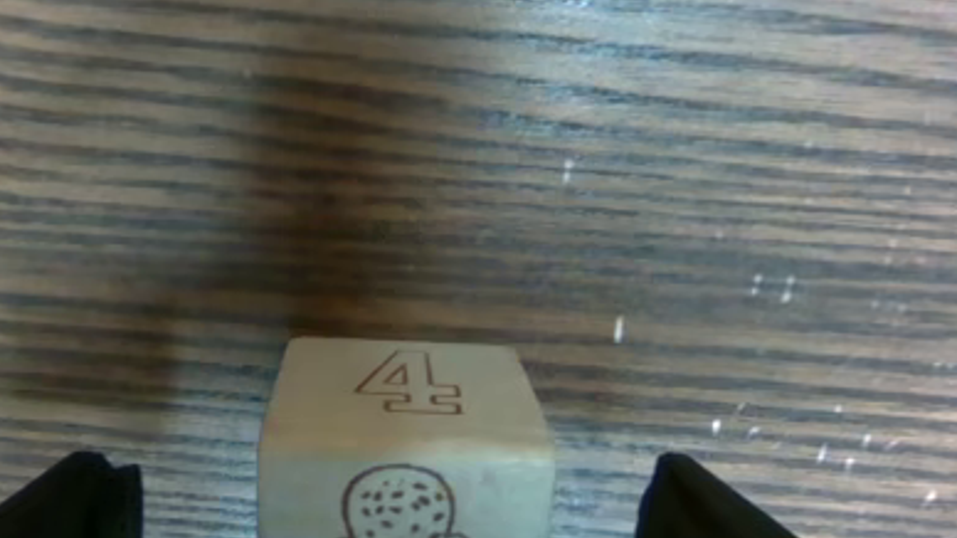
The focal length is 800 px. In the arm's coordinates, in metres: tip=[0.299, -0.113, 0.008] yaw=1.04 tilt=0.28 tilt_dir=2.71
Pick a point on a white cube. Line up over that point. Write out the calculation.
White cube: pixel (403, 440)
Going straight down, the gripper lands at: (352, 500)
Offset right in the picture ≈ 0.005 m
Offset up in the picture ≈ 0.013 m
Picture right, in the arm's axes = (cos(yaw), sin(yaw)) = (cos(1.04), sin(1.04)) = (0.506, 0.862)
Picture up, in the arm's axes = (-sin(yaw), cos(yaw)) = (-0.862, 0.506)
Move = offset right · picture right + offset up · picture up = 0.005 · (0.506, 0.862) + 0.013 · (-0.862, 0.506) = (-0.009, 0.011) m
Goal = tip + move = (0.299, -0.113) + (-0.009, 0.011) = (0.290, -0.102) m
Distance to move = √((-0.009)² + 0.011²) = 0.014 m
Lined up already (within 0.02 m)? 0.014 < 0.02, so yes
